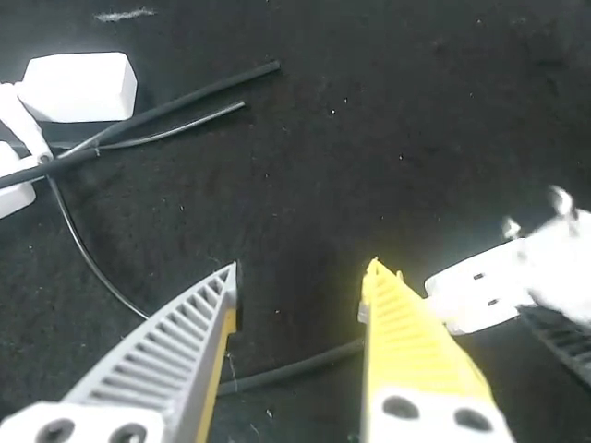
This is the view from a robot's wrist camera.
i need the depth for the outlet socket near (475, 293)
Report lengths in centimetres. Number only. 17.7
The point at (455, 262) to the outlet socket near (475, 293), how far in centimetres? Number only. 2.5
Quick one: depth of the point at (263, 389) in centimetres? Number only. 17.2
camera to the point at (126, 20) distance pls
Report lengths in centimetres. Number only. 24.4
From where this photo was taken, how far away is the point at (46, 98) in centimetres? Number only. 19.7
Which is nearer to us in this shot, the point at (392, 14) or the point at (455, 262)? point at (455, 262)
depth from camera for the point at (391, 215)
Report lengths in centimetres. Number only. 20.8
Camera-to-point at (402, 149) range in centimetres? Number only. 22.4
